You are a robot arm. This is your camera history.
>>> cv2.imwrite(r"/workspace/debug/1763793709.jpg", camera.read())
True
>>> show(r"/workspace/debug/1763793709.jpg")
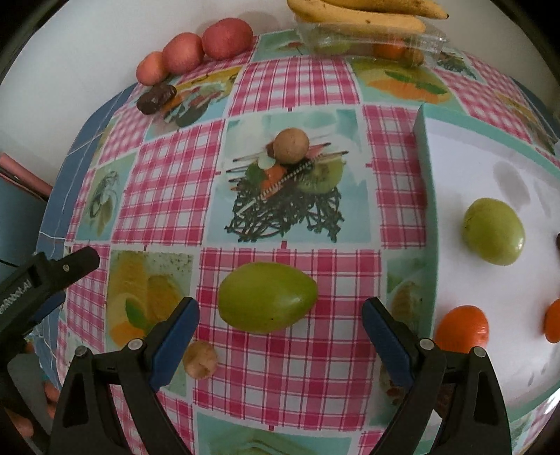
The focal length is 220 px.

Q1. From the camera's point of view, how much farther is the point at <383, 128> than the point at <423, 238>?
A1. The gap is 0.9 inches.

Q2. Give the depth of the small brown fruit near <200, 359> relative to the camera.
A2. 4.3 inches or so.

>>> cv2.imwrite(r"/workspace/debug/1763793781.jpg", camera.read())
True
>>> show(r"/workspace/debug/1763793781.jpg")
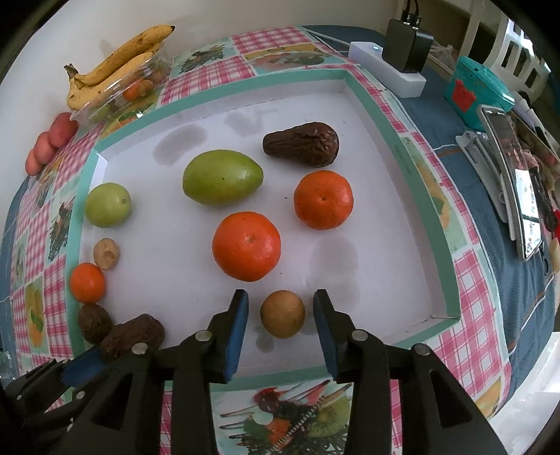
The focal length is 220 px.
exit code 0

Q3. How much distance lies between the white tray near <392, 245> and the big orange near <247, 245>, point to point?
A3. Looks like 3.8 inches.

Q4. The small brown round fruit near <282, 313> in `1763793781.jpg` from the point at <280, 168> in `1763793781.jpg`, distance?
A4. roughly 4.1 inches

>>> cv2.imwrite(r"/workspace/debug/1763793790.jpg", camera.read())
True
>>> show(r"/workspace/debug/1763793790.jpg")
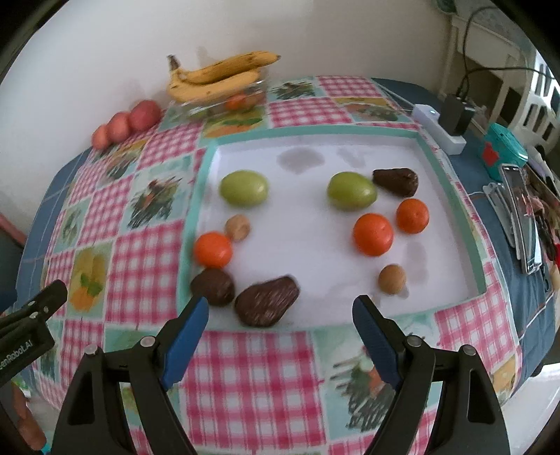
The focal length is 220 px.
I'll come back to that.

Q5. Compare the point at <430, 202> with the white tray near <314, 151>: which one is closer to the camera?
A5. The point at <430, 202>, by the look of it.

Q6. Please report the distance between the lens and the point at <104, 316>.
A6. Somewhere near 7.6 inches.

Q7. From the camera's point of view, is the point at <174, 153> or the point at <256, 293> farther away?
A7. The point at <174, 153> lies farther out.

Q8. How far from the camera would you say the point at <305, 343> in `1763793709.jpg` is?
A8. About 4.7 inches.

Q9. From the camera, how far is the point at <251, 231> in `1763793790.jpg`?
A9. That's 8.6 inches.

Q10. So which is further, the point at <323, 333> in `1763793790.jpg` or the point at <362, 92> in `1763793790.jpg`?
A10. It would be the point at <362, 92> in `1763793790.jpg`.

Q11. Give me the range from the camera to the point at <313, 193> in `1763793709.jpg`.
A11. 5.6 inches, roughly.

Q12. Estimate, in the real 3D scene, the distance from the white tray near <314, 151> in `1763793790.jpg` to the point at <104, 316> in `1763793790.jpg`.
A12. About 13.8 inches, straight-line.

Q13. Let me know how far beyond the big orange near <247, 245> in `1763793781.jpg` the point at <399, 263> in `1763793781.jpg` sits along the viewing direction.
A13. 0.8 inches, approximately.

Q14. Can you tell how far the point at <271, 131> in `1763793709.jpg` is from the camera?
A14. Somewhere near 6.4 inches.

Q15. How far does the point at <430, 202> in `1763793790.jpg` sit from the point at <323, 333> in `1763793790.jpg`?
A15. Around 7.7 inches, point to point.

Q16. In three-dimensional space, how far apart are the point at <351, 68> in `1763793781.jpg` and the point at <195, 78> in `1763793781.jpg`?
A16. 8.1 inches or so.

